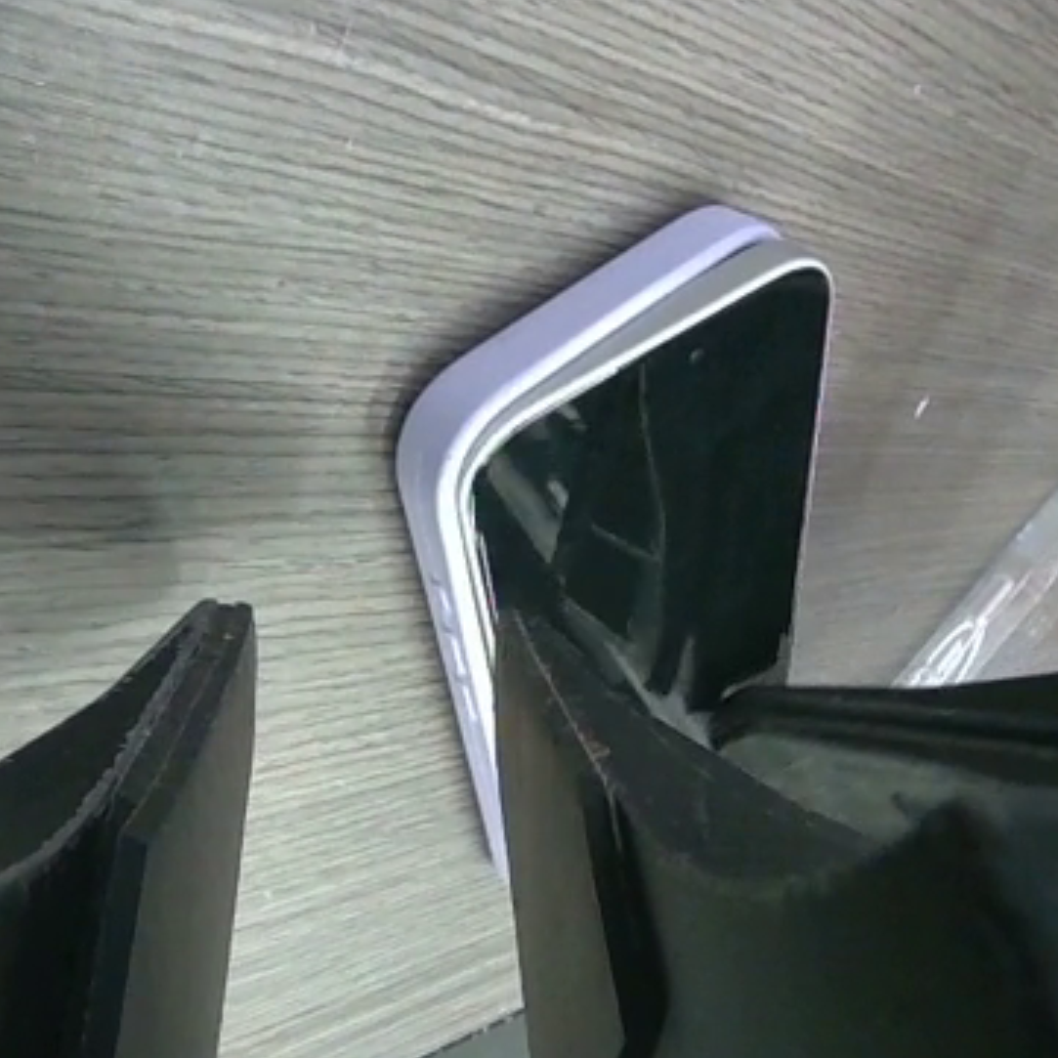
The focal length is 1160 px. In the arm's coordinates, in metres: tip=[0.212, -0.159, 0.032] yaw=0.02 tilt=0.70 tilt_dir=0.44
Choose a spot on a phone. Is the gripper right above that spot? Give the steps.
Phone: at (590, 458)
Where the gripper would land: (276, 544)
Gap right in the picture ≈ 0.044 m
Gap up in the picture ≈ 0.005 m
Picture right, in the arm's axes = (cos(yaw), sin(yaw)) = (cos(0.02), sin(0.02)) = (1.000, 0.020)
Picture up, in the arm's axes = (-sin(yaw), cos(yaw)) = (-0.020, 1.000)
Move = gap right * picture right + gap up * picture up = 0.044 * (1.000, 0.020) + 0.005 * (-0.020, 1.000) = (0.044, 0.006) m
New position = tip + move = (0.212, -0.159) + (0.044, 0.006) = (0.256, -0.153) m
Length of the move = sqrt(0.044^2 + 0.006^2) = 0.044 m
Lined up (within 0.02 m)? 0.044 >= 0.02, so no
